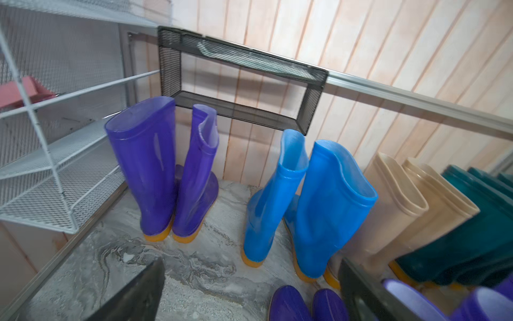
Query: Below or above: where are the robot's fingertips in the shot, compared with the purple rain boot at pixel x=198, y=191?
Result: below
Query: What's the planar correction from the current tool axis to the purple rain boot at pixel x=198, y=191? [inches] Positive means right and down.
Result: -3.8, 3.9
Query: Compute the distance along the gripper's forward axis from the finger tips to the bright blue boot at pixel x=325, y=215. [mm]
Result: 179
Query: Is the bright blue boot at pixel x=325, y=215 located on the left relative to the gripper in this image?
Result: no
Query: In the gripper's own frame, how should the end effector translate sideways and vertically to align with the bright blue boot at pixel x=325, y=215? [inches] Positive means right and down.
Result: 5.0, 5.1
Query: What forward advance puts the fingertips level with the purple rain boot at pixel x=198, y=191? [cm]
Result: 20.5
